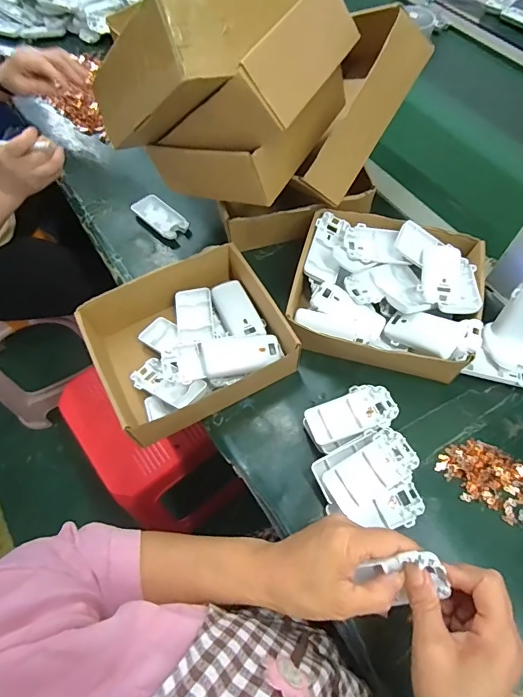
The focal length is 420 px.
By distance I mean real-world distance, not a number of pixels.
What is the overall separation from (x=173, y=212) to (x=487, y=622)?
60.5cm

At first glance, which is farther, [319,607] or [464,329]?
[464,329]

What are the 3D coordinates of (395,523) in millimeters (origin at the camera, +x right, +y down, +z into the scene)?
(134, 175, 421)

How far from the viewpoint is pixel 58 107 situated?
31.14 inches

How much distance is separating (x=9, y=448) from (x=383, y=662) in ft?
4.12

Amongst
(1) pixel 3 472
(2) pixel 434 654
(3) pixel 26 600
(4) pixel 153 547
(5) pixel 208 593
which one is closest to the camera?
(3) pixel 26 600

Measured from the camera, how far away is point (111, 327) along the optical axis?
52.4cm

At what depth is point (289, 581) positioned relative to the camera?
31.9 centimetres

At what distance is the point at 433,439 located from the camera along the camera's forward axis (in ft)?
1.55

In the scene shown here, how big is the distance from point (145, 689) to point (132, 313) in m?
0.39

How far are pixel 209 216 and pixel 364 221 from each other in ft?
0.79

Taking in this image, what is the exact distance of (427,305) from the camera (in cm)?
48.0

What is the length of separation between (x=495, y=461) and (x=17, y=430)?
4.327 ft

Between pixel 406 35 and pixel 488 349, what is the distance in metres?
0.36

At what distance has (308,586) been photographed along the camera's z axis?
0.32 metres

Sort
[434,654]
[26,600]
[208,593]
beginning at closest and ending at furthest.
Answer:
[26,600]
[434,654]
[208,593]

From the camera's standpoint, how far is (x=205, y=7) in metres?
0.35

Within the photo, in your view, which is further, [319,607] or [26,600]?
[319,607]

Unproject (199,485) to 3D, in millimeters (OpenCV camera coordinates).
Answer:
(-143, 319, 973)

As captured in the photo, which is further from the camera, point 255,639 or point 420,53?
point 420,53

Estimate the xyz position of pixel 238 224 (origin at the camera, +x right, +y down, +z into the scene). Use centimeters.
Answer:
(-3.1, -16.6, 55.8)

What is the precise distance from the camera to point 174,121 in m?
0.45

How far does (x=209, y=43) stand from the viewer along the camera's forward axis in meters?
0.36
